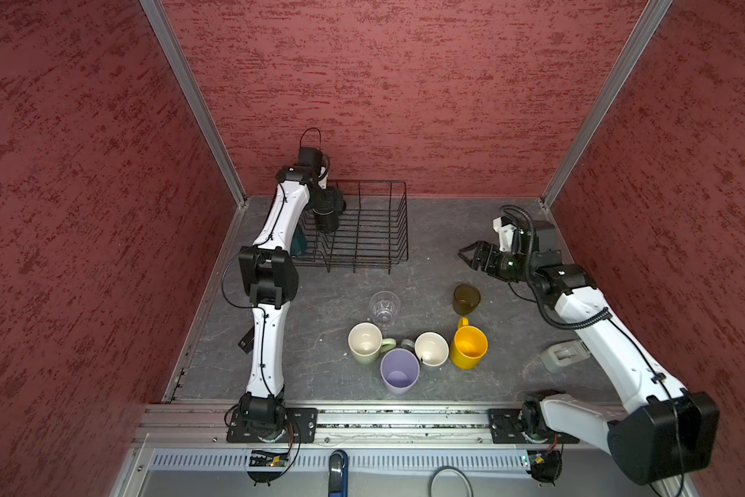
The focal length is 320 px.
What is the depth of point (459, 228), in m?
1.16
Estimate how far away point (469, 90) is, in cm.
94.1
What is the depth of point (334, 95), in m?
0.95
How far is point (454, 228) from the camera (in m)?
1.16
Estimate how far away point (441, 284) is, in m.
1.01
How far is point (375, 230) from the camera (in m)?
1.13
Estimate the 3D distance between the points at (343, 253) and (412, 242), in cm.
24.2
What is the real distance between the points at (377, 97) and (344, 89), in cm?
9.7
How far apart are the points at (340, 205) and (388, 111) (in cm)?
33.2
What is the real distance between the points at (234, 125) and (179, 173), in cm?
24.4
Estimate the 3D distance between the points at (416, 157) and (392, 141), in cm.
11.0
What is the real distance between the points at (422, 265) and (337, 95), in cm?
58.5
